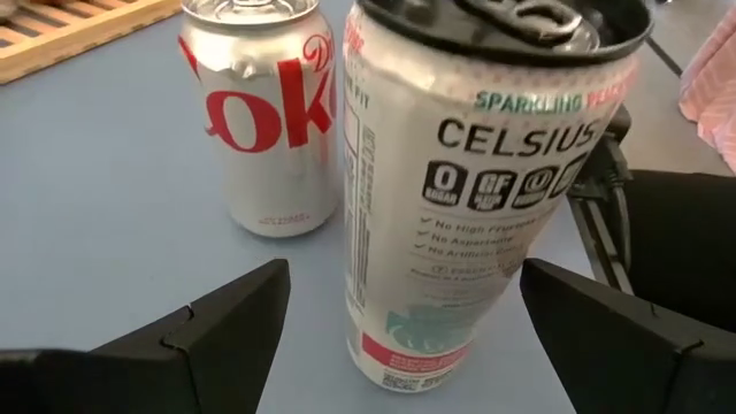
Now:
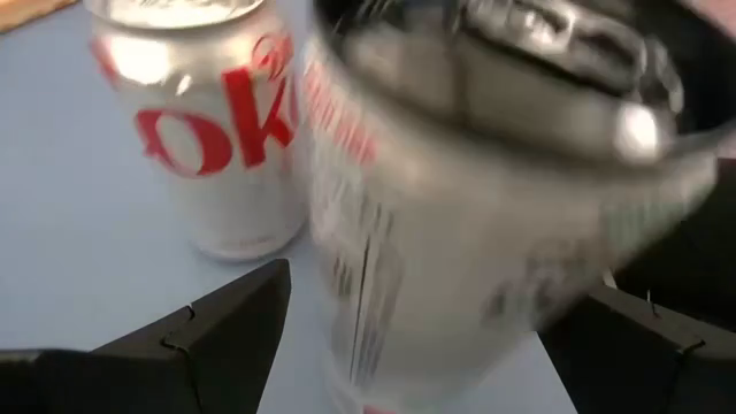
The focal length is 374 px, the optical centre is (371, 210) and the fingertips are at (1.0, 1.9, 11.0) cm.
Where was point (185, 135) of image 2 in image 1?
[244, 115]
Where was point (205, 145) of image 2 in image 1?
[258, 125]
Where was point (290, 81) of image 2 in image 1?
[331, 73]
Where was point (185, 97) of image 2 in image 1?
[248, 82]
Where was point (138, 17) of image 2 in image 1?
[219, 18]
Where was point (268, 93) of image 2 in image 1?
[313, 83]
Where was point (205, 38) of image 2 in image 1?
[266, 35]
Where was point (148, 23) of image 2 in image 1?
[226, 21]
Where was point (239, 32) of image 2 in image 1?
[294, 31]
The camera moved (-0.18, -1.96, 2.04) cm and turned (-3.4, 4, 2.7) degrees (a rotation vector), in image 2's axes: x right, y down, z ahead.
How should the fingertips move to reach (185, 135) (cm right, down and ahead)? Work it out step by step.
Same point in image 1: (244, 115)
Lens distortion: small
With the camera's turn undone = (244, 115) rotated by (3.4, -4, -2.7) degrees = (207, 95)
Parallax in y = 95 - 135 = -40 px
Pixels from centre = 95 - 210 = -115 px
Depth = (focal length * move down - pixels from centre * move ahead) / parallax = (374 * (-1.96) - (-115) * 2.04) / (-40) = (-733.04 - (-234.6)) / (-40) = -498.44 / (-40) = 12.5 cm
Right of the camera = (x - centre x) * depth / focal length = (185 - 371) * 12.5 / 374 = -6.2 cm
Down from the camera = (y - centre y) * depth / focal length = (135 - 210) * 12.5 / 374 = -2.5 cm
From the fingertips = (right, down, depth) - fingertips = (-6.2, -2.5, 12.5) - (1.0, 1.9, 11.0) = (-7.2, -4.4, 1.5) cm
If I closed now, would that point be between the fingertips? no
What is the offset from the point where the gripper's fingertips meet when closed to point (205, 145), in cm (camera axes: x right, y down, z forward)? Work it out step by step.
Same point in image 1: (258, 125)
Lens distortion: small
With the camera's turn undone = (258, 125) rotated by (3.4, -4, -2.7) degrees = (222, 105)
Parallax in y = 105 - 145 = -40 px
Pixels from centre = 105 - 210 = -105 px
Depth = (focal length * move down - pixels from centre * move ahead) / parallax = (374 * (-1.96) - (-105) * 2.04) / (-40) = (-733.04 - (-214.2)) / (-40) = -518.84 / (-40) = 13.0 cm
Right of the camera = (x - centre x) * depth / focal length = (205 - 371) * 13.0 / 374 = -5.8 cm
Down from the camera = (y - centre y) * depth / focal length = (145 - 210) * 13.0 / 374 = -2.3 cm
From the fingertips = (right, down, depth) - fingertips = (-5.8, -2.3, 13.0) - (1.0, 1.9, 11.0) = (-6.8, -4.2, 2.0) cm
If I closed now, would that point be between the fingertips? no
